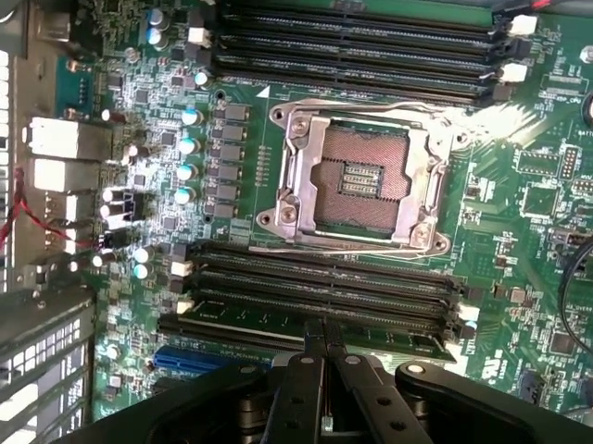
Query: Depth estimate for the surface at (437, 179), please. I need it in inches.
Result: 7.2 inches
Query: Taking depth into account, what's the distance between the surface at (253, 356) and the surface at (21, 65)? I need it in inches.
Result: 7.3 inches
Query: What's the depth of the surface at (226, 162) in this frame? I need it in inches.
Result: 7.6 inches
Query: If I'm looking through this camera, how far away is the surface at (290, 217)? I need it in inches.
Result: 7.5 inches
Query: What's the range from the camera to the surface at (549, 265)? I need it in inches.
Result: 7.4 inches
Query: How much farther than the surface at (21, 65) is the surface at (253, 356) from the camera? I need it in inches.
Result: 1.8 inches
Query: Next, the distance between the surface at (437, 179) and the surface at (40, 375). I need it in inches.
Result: 8.6 inches
